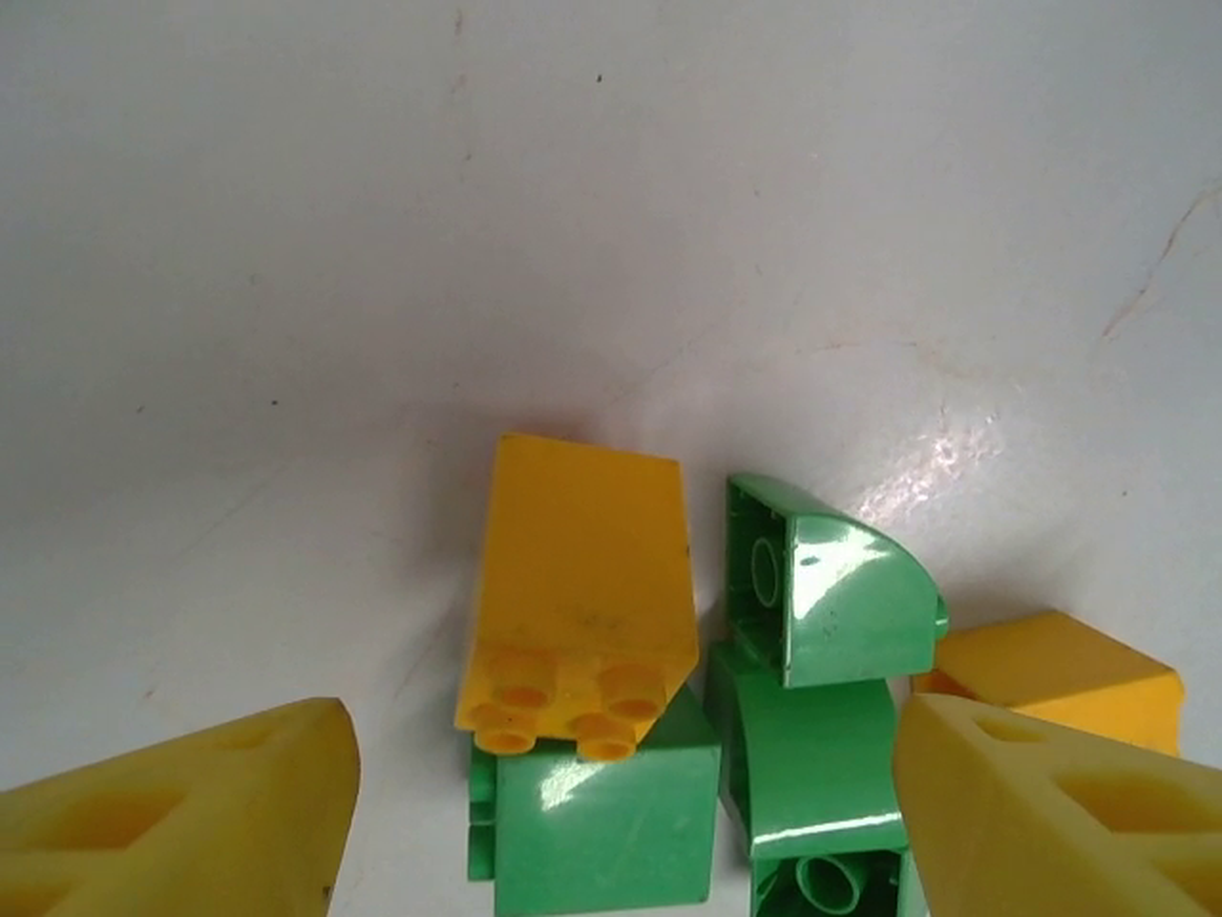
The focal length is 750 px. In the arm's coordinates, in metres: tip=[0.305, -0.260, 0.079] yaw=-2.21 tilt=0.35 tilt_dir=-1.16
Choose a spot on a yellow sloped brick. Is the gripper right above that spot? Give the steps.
Yellow sloped brick: at (579, 593)
Going straight down, the gripper lands at: (606, 690)
Error right in the picture ≈ -0.003 m
Error up in the picture ≈ 0.013 m
Picture right, in the arm's axes = (cos(yaw), sin(yaw)) = (cos(-2.21), sin(-2.21)) = (-0.597, -0.803)
Picture up, in the arm's axes = (-sin(yaw), cos(yaw)) = (0.803, -0.597)
Move = error right × picture right + error up × picture up = -0.003 × (-0.597, -0.803) + 0.013 × (0.803, -0.597) = (0.012, -0.005) m
Goal = tip + move = (0.305, -0.260) + (0.012, -0.005) = (0.317, -0.265) m
Length of the move = √(0.012² + (-0.005)²) = 0.013 m
Lined up (within 0.02 m)? 0.013 < 0.02, so yes
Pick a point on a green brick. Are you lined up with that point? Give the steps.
Green brick: at (602, 831)
Going straight down, the gripper lands at: (606, 690)
Error right in the picture ≈ 0.001 m
Error up in the picture ≈ -0.034 m
Picture right, in the arm's axes = (cos(yaw), sin(yaw)) = (cos(-2.21), sin(-2.21)) = (-0.597, -0.803)
Picture up, in the arm's axes = (-sin(yaw), cos(yaw)) = (0.803, -0.597)
Move = error right × picture right + error up × picture up = 0.001 × (-0.597, -0.803) + (-0.034) × (0.803, -0.597) = (-0.028, 0.019) m
Goal = tip + move = (0.305, -0.260) + (-0.028, 0.019) = (0.277, -0.241) m
Length of the move = √((-0.028)² + 0.019²) = 0.034 m
Lined up (within 0.02 m)? 0.034 ≥ 0.02, so no
